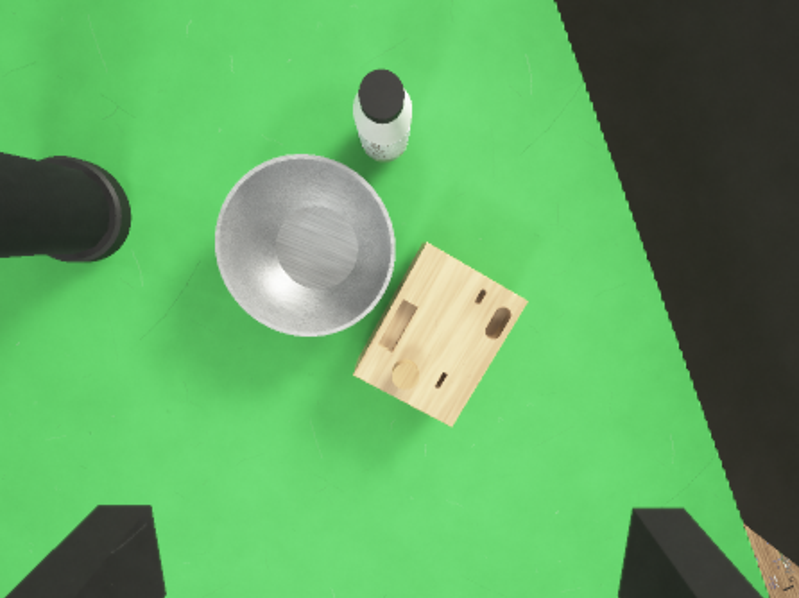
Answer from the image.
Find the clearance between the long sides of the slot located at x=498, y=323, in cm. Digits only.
1.4
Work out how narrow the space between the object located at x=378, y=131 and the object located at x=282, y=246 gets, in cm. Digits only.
2.4
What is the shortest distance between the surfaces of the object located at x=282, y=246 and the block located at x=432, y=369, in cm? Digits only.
1.1
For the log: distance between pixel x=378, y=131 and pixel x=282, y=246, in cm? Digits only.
15.3
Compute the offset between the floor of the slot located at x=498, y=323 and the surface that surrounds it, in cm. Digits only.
1.8
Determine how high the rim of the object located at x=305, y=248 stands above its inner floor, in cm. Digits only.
6.1
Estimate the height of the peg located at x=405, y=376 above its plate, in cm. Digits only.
1.5
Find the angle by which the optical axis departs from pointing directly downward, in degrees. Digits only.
6
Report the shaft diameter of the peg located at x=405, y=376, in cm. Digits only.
2.3
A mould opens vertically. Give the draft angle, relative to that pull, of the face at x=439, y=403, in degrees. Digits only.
90
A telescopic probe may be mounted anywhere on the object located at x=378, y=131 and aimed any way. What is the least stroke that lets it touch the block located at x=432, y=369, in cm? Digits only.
7.8
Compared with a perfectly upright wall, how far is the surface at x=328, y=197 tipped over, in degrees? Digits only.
49
